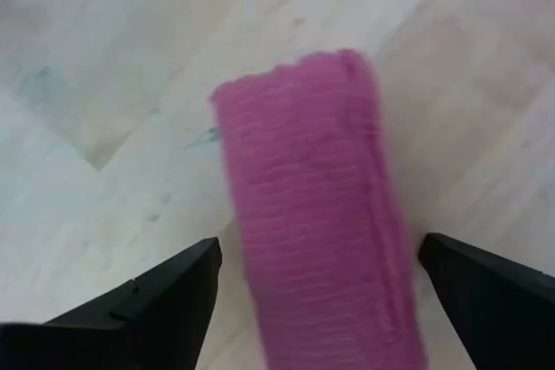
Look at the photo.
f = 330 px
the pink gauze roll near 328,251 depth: 86 mm
